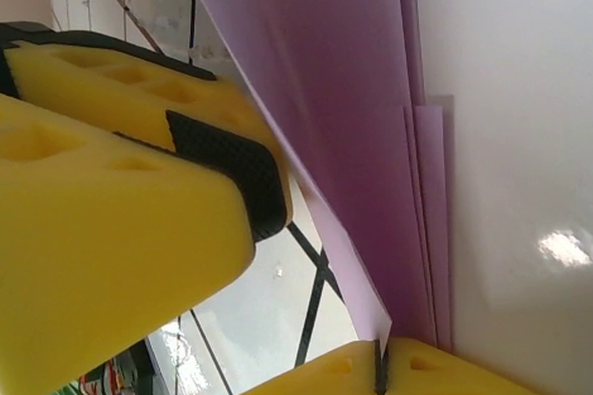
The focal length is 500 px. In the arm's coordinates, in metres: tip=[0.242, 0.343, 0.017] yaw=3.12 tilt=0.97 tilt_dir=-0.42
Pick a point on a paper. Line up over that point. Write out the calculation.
Paper: pixel (309, 91)
Going straight down, the gripper lands at: (412, 356)
Gap right in the image ≈ -0.011 m
Gap up in the image ≈ 0.052 m
Image right, in the arm's axes = (cos(yaw), sin(yaw)) = (cos(3.12), sin(3.12)) = (-1.000, 0.022)
Image up, in the arm's axes = (-sin(yaw), cos(yaw)) = (-0.022, -1.000)
Move = gap right × image right + gap up × image up = -0.011 × (-1.000, 0.022) + 0.052 × (-0.022, -1.000) = (0.010, -0.052) m
Target = tip + move = (0.242, 0.343) + (0.010, -0.052) = (0.252, 0.291) m
Length of the move = √(0.010² + (-0.052)²) = 0.053 m
Lined up to begin with (within 0.02 m)? 0.053 ≥ 0.02, so no
